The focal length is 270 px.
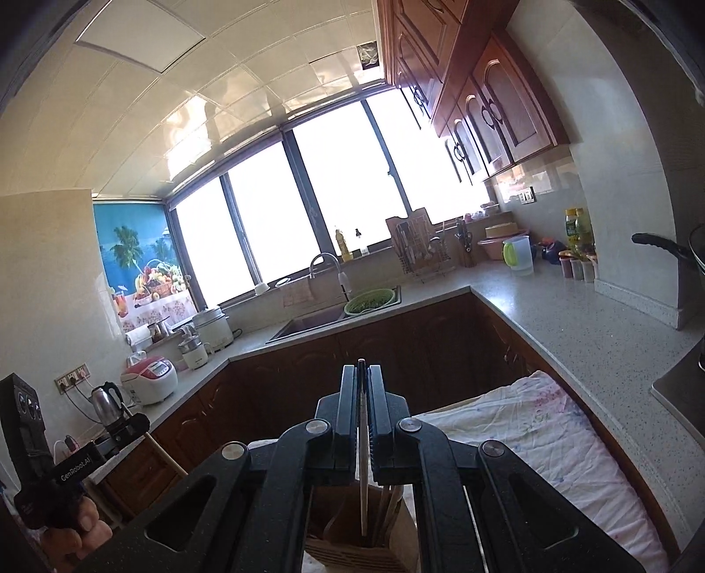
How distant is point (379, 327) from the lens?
1.313 meters

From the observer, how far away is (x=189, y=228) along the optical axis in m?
2.112

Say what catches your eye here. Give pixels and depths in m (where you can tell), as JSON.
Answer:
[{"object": "utensil holder", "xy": [353, 549]}, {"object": "flowered tablecloth", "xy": [551, 445], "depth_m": 0.320}]

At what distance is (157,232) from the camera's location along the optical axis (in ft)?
6.142

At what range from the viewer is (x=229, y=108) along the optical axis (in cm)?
126.4

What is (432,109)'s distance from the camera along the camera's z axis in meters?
1.087

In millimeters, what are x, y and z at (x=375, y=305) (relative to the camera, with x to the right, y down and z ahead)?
(90, 14, 1452)

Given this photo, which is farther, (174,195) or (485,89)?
(174,195)

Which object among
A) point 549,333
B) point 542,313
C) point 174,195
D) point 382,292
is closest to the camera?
point 549,333

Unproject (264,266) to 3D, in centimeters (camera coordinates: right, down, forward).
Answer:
(-77.1, -29.3, 212.4)

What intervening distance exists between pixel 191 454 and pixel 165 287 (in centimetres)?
148.2

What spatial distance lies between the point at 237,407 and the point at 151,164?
182.7 cm

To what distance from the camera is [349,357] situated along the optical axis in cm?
137.3

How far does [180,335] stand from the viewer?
5.577 feet

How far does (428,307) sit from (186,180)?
92.25 inches

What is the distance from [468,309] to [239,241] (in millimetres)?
1824

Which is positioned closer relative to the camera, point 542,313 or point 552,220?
point 542,313

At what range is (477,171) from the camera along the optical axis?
4.004ft
